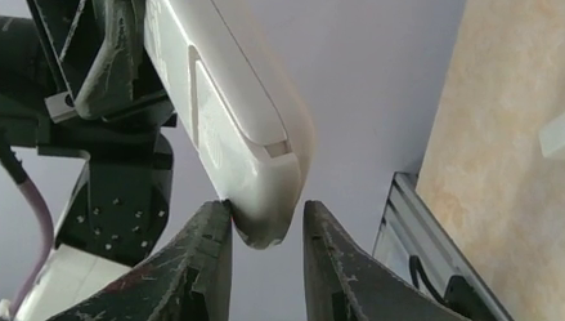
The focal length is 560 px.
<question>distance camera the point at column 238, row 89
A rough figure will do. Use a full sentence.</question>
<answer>From the viewpoint of this photo, the point at column 238, row 89 is 12 cm away.</answer>
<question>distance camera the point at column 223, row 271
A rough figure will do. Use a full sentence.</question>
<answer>From the viewpoint of this photo, the point at column 223, row 271 is 13 cm away.</answer>
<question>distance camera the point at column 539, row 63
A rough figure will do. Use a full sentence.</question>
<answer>From the viewpoint of this photo, the point at column 539, row 63 is 48 cm away.</answer>
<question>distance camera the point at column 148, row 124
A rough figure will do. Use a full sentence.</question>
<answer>From the viewpoint of this photo, the point at column 148, row 124 is 32 cm away.</answer>
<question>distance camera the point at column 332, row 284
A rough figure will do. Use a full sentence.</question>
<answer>From the viewpoint of this photo, the point at column 332, row 284 is 9 cm away.</answer>
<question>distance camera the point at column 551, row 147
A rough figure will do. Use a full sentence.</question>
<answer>From the viewpoint of this photo, the point at column 551, row 147 is 41 cm away.</answer>
